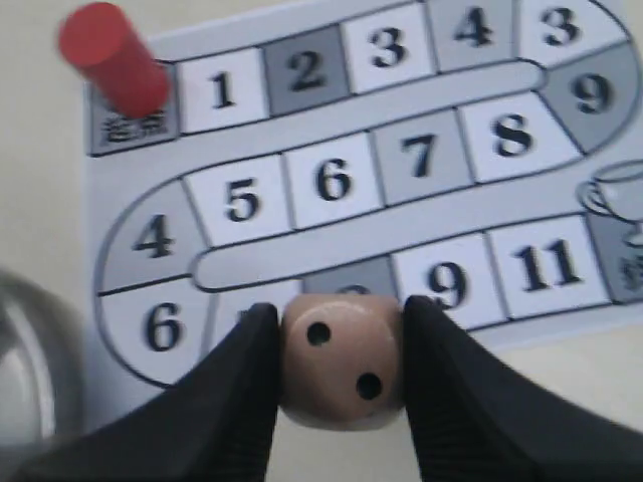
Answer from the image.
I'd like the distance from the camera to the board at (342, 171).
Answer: 25.8 centimeters
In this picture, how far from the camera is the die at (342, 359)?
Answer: 10.1 centimeters
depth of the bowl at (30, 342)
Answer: 22.2 centimeters
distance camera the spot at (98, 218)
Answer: 26.4 centimeters
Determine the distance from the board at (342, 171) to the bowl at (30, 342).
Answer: 16.5 centimeters
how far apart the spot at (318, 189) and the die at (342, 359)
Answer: 16.2 centimeters
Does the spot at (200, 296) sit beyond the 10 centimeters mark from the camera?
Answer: yes
